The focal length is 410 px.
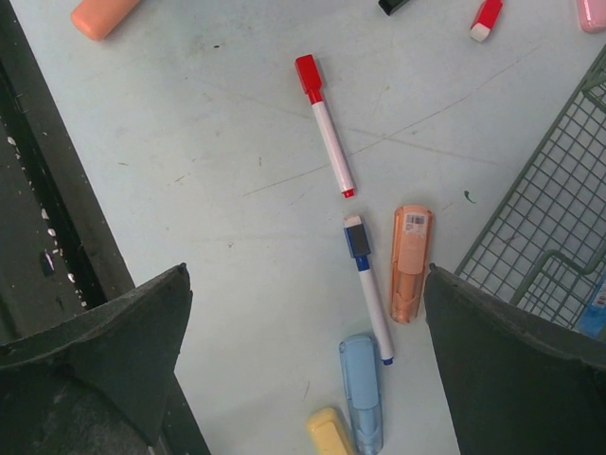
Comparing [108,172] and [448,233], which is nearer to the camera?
[108,172]

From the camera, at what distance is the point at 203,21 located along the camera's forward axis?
294mm

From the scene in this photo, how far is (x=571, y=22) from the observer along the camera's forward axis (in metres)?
0.32

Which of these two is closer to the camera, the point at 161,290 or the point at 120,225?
the point at 161,290

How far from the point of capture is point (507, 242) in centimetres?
31.1

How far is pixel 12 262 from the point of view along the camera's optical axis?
0.899 ft

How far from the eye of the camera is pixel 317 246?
0.30 meters

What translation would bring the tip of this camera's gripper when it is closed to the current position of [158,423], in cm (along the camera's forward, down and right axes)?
(-3.3, 3.9, -4.3)

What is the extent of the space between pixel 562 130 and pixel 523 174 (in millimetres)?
50

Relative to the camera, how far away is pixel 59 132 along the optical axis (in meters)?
0.28

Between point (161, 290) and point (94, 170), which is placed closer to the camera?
point (161, 290)

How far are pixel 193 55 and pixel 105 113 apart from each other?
0.243 ft

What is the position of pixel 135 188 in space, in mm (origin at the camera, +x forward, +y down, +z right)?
(287, -27, -117)

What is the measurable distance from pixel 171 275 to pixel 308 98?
20.7 centimetres

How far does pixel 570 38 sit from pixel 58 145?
0.40 m

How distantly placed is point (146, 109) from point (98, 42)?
57mm

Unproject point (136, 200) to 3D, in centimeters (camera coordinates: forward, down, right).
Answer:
(28.7, -1.9, -11.6)

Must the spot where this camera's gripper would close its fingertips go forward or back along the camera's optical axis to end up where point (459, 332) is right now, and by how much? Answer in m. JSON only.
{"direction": "back", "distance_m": 0.037}

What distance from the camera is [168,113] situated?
29.0 centimetres

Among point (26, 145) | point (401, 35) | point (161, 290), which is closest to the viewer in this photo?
point (161, 290)

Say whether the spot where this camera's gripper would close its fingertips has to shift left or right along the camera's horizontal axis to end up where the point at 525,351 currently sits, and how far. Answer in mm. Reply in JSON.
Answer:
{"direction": "right", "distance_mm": 43}

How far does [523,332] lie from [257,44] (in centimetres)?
27.5

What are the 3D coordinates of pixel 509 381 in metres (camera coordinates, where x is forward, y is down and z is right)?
(0.085, 0.033, 0.044)

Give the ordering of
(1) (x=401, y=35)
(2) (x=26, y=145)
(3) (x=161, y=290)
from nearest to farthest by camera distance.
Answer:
1. (3) (x=161, y=290)
2. (2) (x=26, y=145)
3. (1) (x=401, y=35)

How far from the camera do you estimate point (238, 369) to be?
0.29m

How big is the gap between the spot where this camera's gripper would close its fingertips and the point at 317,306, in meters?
0.15

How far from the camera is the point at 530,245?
314 mm
